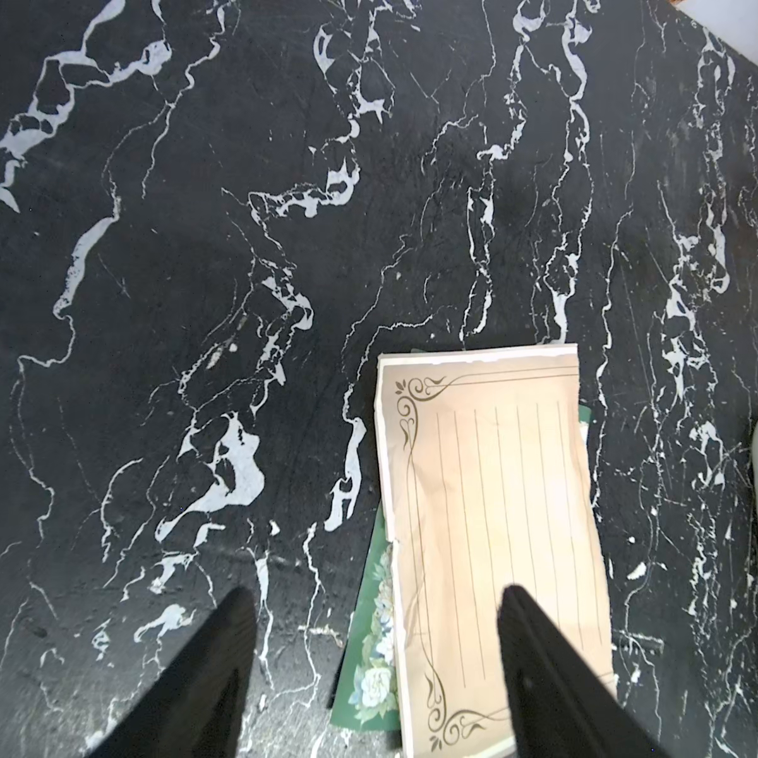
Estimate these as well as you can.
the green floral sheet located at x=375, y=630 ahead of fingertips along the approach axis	7 centimetres.
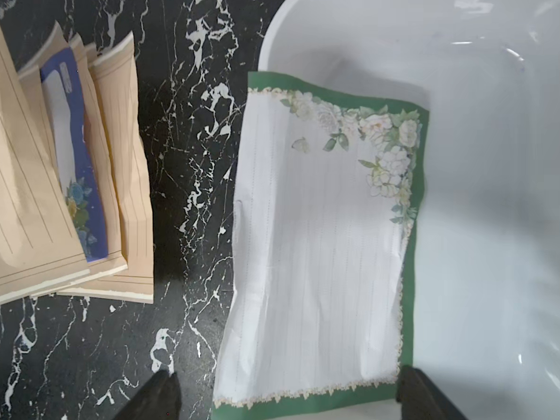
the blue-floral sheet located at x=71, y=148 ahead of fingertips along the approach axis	20 centimetres.
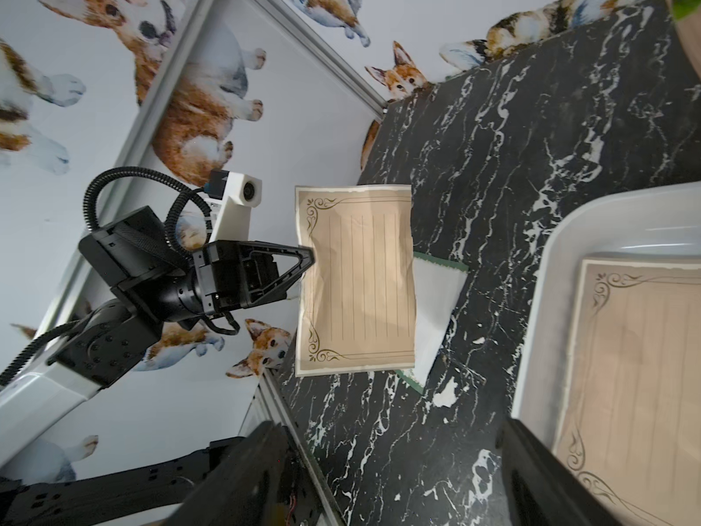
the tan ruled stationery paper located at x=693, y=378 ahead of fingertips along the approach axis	9 centimetres.
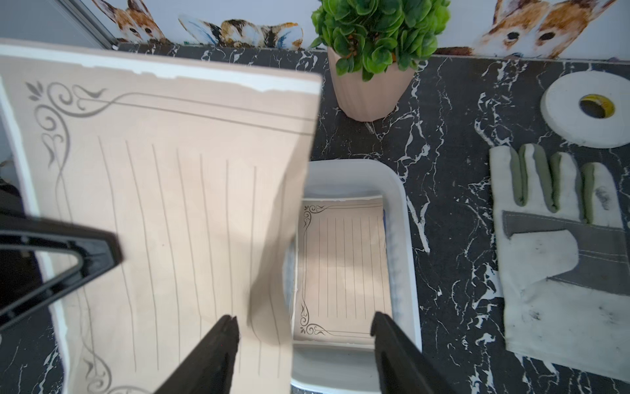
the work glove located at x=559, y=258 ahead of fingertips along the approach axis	15 centimetres.
